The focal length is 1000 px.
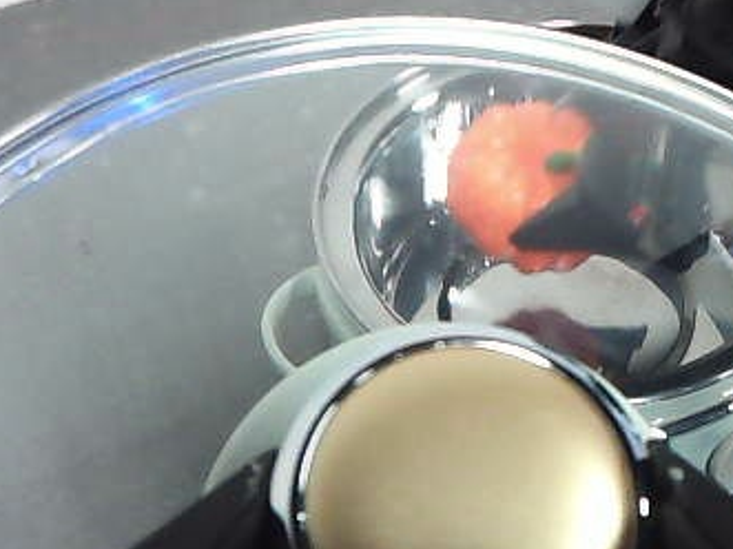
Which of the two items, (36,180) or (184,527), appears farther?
(36,180)

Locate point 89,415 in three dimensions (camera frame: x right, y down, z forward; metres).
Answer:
(-0.151, 0.077, 0.570)

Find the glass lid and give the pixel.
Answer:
[71,293]

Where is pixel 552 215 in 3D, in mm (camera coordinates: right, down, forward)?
(43, -14, 228)

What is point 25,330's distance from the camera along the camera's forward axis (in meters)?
0.595

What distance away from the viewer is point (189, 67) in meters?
0.195

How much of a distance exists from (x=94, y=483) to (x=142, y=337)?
8.6cm

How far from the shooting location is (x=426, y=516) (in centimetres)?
10.7

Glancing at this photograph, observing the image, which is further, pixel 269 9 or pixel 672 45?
pixel 269 9

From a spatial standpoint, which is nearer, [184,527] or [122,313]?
[184,527]

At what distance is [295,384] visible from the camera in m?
0.135

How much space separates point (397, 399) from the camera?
0.114 meters

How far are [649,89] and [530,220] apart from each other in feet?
0.136

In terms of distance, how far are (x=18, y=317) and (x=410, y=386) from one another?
51.8 cm

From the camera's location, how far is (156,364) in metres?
0.581

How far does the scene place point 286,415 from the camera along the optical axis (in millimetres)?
130

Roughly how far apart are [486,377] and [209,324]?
0.480 m

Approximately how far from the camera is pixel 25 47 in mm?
811

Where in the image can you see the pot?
(370, 187)
